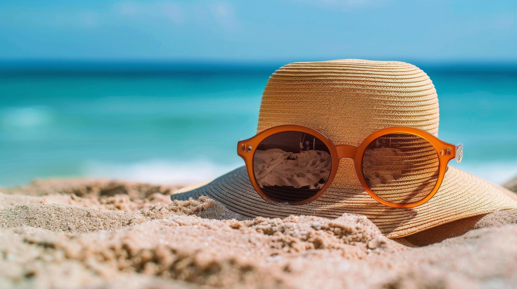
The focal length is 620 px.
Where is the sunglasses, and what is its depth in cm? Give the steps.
Position in the image: (373, 159)
Endpoints: (244, 162), (460, 160)
Apparent span = sqrt((460 - 244)^2 + (162 - 160)^2) = 216 px
True span ≈ 13.9 cm
Distance from the camera = focal length * true span / apparent span = 620 * 13.9 / 216 = 39.9 cm
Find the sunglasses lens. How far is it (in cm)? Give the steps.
Position in the image: (400, 167)
Endpoints: (362, 160), (438, 175)
Apparent span = sqrt((438 - 362)^2 + (175 - 160)^2) = 77 px
True span ≈ 4.9 cm
Distance from the camera = focal length * true span / apparent span = 620 * 4.9 / 77 = 39.5 cm
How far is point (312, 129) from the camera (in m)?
0.396
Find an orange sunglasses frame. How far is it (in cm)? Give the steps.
Position in the image: (351, 154)
Endpoints: (236, 152), (460, 160)
Apparent span = sqrt((460 - 236)^2 + (160 - 152)^2) = 224 px
True span ≈ 14.3 cm
Distance from the camera = focal length * true span / apparent span = 620 * 14.3 / 224 = 39.6 cm
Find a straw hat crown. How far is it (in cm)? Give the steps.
Position in the image: (350, 98)
Endpoints: (262, 98), (437, 99)
Apparent span = sqrt((437 - 262)^2 + (99 - 98)^2) = 175 px
True span ≈ 11.5 cm
Distance from the camera = focal length * true span / apparent span = 620 * 11.5 / 175 = 40.7 cm
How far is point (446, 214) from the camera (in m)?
0.396
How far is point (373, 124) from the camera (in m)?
0.398
